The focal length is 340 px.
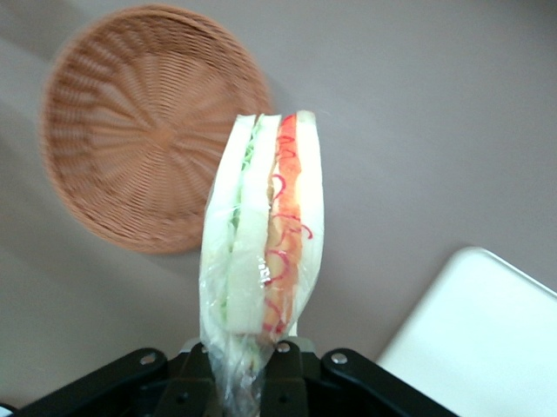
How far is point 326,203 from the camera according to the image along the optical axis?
447 mm

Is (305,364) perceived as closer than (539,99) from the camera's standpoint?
Yes

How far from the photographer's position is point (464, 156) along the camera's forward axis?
426mm

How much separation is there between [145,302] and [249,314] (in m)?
0.41

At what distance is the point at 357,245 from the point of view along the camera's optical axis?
0.45 metres

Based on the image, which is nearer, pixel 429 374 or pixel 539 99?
pixel 539 99

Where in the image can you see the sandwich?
(265, 252)

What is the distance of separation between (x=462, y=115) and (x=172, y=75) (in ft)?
1.22

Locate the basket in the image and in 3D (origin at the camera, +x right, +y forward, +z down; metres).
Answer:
[143, 126], at (-0.182, 0.446, -0.115)

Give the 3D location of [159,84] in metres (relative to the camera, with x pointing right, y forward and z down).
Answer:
(-0.158, 0.438, -0.167)

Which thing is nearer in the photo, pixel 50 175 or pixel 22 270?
pixel 50 175

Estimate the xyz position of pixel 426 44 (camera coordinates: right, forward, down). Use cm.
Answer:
(18.2, 41.7, -21.0)

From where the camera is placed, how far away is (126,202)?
1.497 ft

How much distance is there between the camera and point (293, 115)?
170 millimetres

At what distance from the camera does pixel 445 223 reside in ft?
1.43

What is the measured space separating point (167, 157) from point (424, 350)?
42.9 cm

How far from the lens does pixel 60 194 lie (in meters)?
0.42

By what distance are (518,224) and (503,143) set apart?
105 millimetres

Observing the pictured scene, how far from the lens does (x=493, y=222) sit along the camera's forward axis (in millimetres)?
430
